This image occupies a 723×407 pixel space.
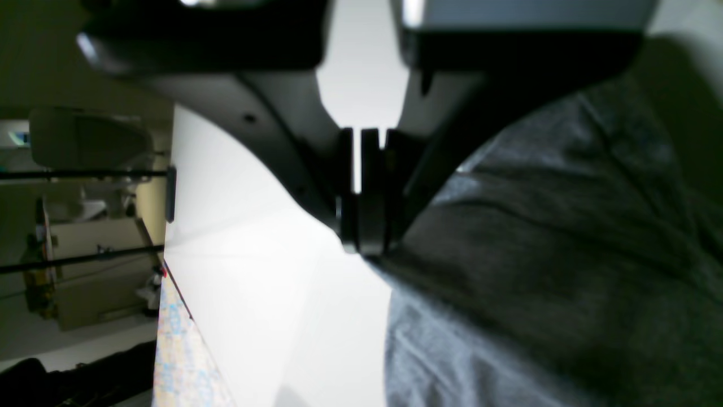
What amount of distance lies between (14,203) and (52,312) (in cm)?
125.4

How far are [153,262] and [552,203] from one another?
4407 millimetres

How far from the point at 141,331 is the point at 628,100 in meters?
4.455

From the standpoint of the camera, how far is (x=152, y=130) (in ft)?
7.443

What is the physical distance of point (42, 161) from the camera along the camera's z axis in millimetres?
1570

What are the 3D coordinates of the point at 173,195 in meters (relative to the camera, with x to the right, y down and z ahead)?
(-0.484, -0.021, 0.789)

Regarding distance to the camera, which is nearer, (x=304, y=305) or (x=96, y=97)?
(x=304, y=305)

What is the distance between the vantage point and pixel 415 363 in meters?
0.306

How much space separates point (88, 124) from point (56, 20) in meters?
0.597

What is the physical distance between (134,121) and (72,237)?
7.301ft

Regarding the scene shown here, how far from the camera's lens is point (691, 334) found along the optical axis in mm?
159

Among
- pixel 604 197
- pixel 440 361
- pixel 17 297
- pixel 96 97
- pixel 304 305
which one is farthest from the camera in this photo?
pixel 17 297

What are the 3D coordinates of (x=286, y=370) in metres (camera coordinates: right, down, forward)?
(-0.117, 0.262, 0.481)

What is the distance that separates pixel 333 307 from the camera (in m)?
0.390

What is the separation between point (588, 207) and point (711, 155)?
0.066 m

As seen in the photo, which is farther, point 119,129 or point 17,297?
point 17,297

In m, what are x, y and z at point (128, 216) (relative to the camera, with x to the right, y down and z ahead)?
(-2.756, 0.158, 3.648)

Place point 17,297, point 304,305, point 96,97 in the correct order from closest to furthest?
point 304,305
point 96,97
point 17,297

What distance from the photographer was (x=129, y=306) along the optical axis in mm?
3605

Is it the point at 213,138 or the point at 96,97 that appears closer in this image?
the point at 213,138

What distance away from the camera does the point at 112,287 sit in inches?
137.13

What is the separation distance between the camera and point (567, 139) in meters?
0.196

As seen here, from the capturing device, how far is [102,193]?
3.489 metres
